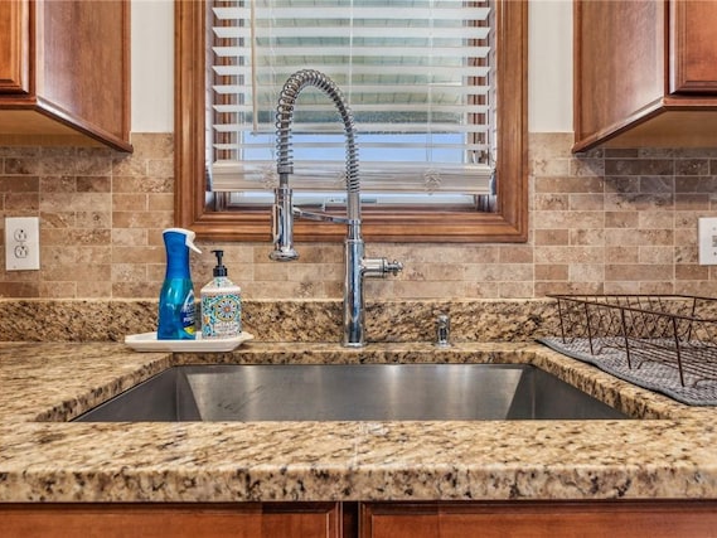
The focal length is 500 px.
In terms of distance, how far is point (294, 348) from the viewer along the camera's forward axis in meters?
1.09

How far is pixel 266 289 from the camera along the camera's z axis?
1201mm

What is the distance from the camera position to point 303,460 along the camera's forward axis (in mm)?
473

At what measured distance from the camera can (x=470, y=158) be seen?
1.32m

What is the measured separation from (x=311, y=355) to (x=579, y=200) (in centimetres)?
73

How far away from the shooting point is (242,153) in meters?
1.27

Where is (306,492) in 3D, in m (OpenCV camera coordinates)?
(-0.05, 0.20, 0.46)

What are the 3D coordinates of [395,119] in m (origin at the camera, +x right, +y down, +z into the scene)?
(0.09, -0.39, 1.30)

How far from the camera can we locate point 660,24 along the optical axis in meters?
0.87

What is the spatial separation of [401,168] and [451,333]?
0.42 metres

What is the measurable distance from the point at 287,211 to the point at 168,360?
387 millimetres

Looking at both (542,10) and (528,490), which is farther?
(542,10)

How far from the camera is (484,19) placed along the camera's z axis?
1255 mm

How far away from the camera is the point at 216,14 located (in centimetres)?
124

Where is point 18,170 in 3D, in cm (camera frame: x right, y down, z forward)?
(-80, -23, 118)

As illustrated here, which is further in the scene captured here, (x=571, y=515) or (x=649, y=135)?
(x=649, y=135)

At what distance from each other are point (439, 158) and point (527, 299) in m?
0.42

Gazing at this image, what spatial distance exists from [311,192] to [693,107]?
2.64 ft

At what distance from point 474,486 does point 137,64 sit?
120cm

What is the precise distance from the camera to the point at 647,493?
46 cm

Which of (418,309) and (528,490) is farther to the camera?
(418,309)
